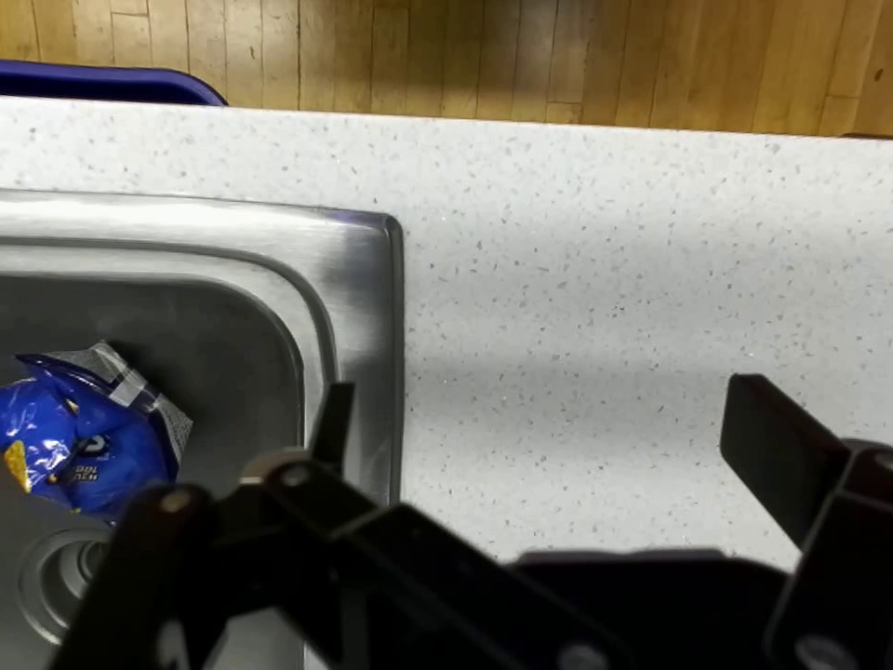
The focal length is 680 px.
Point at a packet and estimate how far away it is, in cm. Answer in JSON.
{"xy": [78, 437], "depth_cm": 41.0}
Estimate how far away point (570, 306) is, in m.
0.329
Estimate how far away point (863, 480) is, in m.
0.106
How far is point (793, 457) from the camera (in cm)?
13.2
